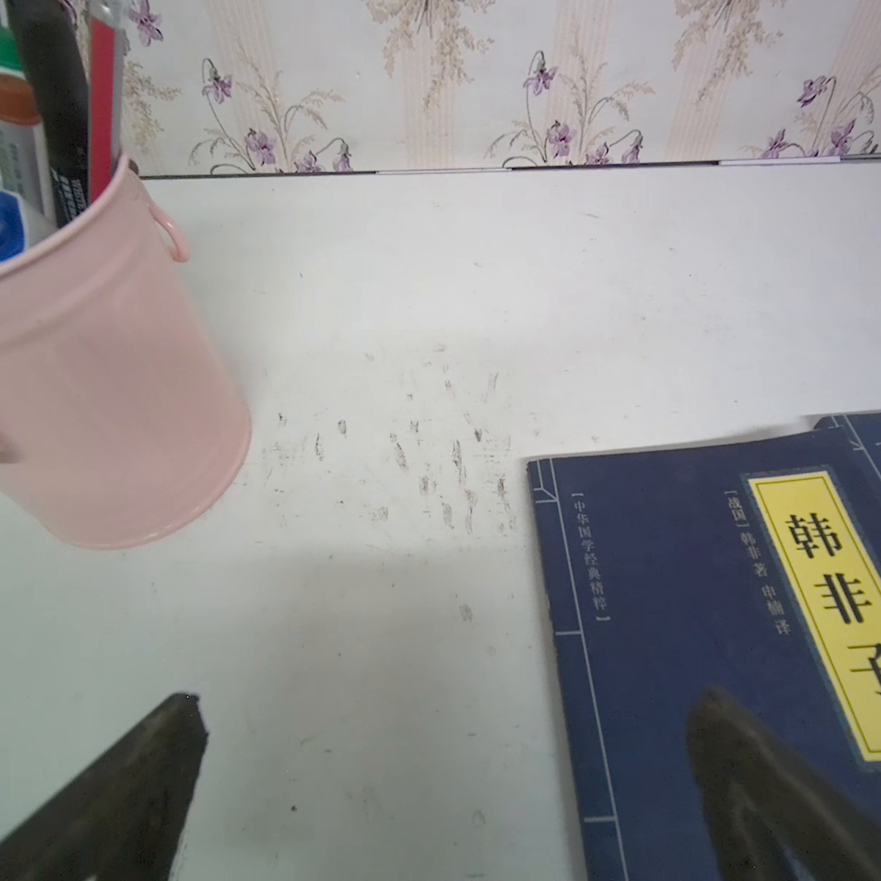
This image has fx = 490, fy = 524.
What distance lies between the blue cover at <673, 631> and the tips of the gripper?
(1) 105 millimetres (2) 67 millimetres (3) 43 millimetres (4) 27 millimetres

(1)

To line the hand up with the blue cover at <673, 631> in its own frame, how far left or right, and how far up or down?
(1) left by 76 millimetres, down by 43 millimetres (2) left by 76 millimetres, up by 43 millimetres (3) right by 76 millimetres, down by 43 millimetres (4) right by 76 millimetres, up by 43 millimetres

(3)

